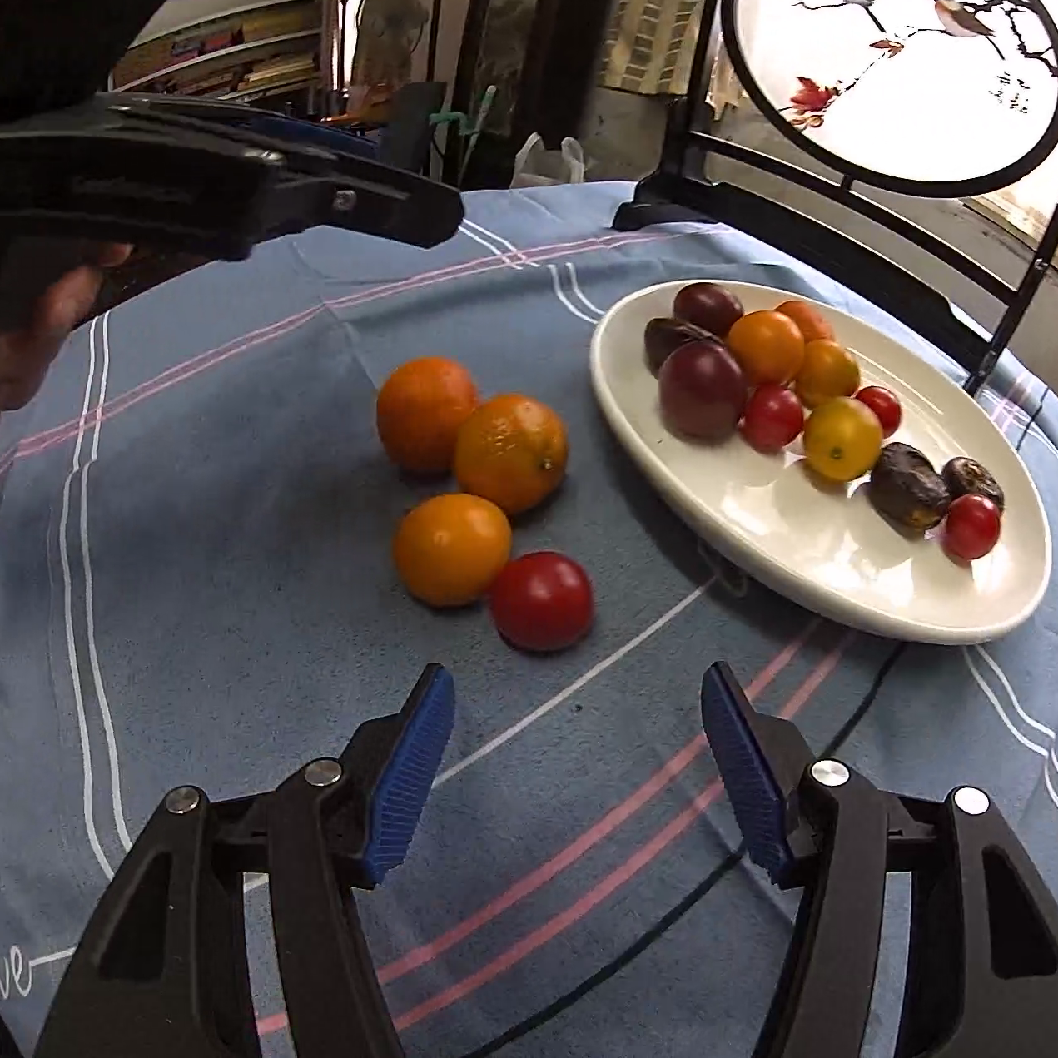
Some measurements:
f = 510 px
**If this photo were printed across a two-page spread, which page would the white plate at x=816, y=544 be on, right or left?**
right

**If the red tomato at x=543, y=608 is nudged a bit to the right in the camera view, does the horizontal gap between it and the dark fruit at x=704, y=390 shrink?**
yes

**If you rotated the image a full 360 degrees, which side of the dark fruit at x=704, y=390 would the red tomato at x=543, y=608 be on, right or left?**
left

